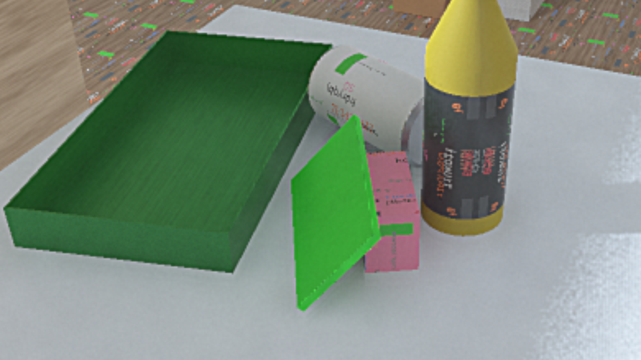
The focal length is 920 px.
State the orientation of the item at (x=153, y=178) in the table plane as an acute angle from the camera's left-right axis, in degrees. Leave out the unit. 76
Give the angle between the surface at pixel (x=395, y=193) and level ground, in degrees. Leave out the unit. 0
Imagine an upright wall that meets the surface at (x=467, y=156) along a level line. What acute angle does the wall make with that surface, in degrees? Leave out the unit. 0
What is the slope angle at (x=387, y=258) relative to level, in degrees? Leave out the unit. 90
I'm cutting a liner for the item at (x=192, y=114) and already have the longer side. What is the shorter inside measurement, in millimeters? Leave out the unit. 160
